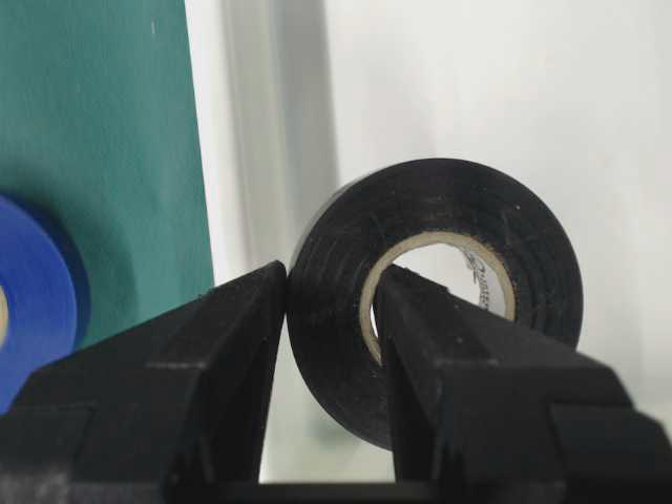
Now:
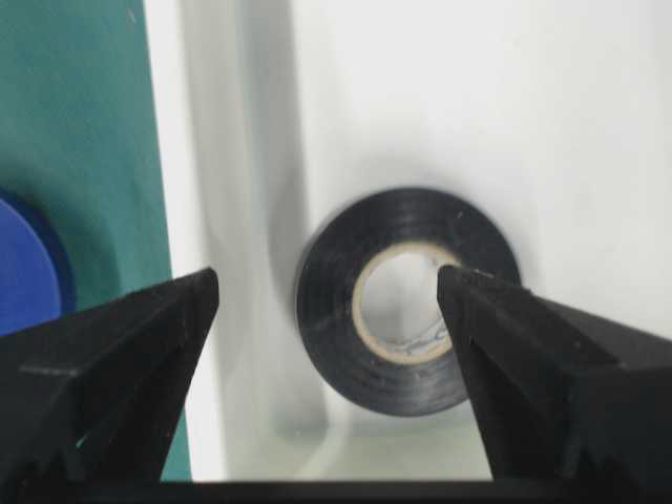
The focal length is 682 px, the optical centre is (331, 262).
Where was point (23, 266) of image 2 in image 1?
[42, 276]
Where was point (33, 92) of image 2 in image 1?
[50, 98]
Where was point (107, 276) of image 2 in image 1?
[123, 284]
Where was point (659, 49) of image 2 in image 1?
out of view
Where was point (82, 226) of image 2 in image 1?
[98, 233]
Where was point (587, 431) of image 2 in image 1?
on the gripper
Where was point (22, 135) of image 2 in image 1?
[39, 142]
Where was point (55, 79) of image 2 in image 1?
[72, 85]
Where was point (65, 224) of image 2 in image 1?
[82, 231]
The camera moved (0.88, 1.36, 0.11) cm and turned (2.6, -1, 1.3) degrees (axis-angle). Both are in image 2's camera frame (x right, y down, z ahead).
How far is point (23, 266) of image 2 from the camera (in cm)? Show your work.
Same point in image 1: (42, 276)
Lens distortion: small
With the camera's turn undone = (42, 276) rotated by (-2.6, 1, -1.3) degrees = (56, 313)
Disparity in y = 313 − 266 = 47 px
Pixels from centre = 313 − 262 = 51 px
Depth = (focal length × move down − pixels from centre × move ahead) ÷ disparity = (682 × 1.36 − 51 × 0.11) ÷ 47 = (927.52 − 5.61) ÷ 47 = 921.91 ÷ 47 = 19.6 cm
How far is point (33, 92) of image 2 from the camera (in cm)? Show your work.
Same point in image 1: (50, 98)
Lens distortion: small
With the camera's turn undone = (50, 98) rotated by (-2.6, 1, -1.3) degrees = (63, 138)
Disparity in y = 138 − 92 = 46 px
Pixels from centre = 138 − 262 = -124 px
Depth = (focal length × move down − pixels from centre × move ahead) ÷ disparity = (682 × 1.36 − (-124) × 0.11) ÷ 46 = (927.52 − (-13.64)) ÷ 46 = 941.16 ÷ 46 = 20.5 cm
